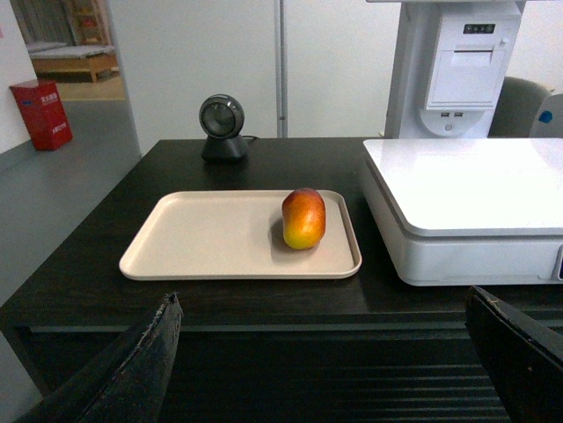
<question>Between the dark red mango and the beige tray, which sits closer to the tool tip?
a. the beige tray
b. the dark red mango</question>
<answer>b</answer>
